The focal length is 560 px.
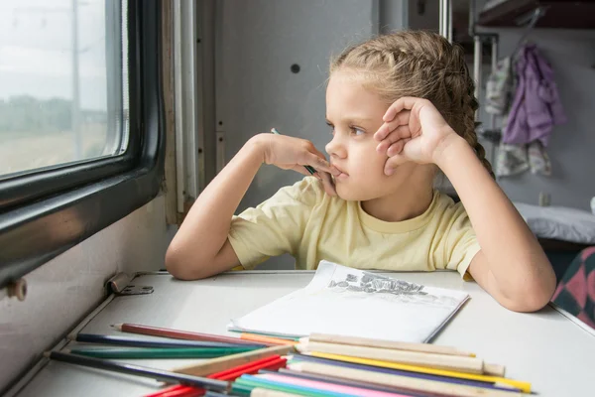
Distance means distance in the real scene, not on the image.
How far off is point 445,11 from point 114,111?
961mm

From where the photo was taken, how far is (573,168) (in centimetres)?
362

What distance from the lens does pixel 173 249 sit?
2.96ft

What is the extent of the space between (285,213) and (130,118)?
415 millimetres

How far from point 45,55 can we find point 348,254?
0.59m

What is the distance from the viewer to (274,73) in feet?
5.34

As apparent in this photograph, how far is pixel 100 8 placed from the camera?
1.10 meters

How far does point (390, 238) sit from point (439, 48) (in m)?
0.37

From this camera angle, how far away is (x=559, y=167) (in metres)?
3.61

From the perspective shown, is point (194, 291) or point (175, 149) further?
point (175, 149)

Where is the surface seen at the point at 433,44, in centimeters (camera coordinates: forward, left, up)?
(106, -26, 29)

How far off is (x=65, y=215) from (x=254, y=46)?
1.09 metres

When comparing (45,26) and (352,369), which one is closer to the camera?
(352,369)

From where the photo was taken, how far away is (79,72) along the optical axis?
1.01 m

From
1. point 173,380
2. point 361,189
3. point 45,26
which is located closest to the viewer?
point 173,380

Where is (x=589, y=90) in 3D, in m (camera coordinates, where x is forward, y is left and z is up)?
(3.57, -1.85, 0.68)

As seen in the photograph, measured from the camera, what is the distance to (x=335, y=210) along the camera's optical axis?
106 cm

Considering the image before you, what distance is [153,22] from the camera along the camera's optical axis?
1212 mm

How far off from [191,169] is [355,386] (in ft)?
3.45

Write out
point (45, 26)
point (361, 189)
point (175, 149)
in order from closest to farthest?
point (45, 26) → point (361, 189) → point (175, 149)

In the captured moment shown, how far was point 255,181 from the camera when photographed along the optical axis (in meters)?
1.67

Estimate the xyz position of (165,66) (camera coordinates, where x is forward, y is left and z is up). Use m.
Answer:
(1.35, 0.32, 0.32)

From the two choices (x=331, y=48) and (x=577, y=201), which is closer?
(x=331, y=48)
